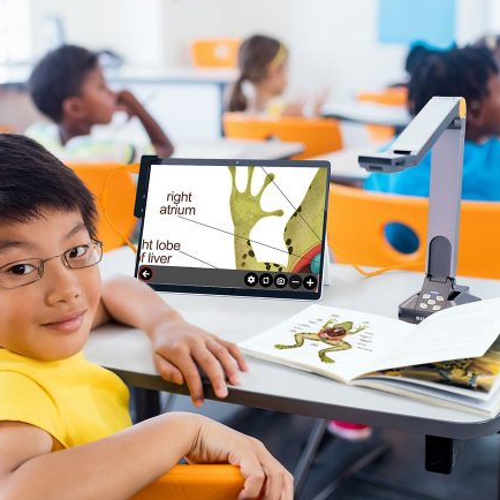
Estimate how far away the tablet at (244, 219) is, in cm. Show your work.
Edge pixels: (134, 215), (326, 215)
Actual span: about 33.4 cm
Apparent span = 326 - 134 = 192 px
Focal length: about 910 px
Depth = focal length * actual span / apparent span = 910 * 33.4 / 192 = 158.3 cm
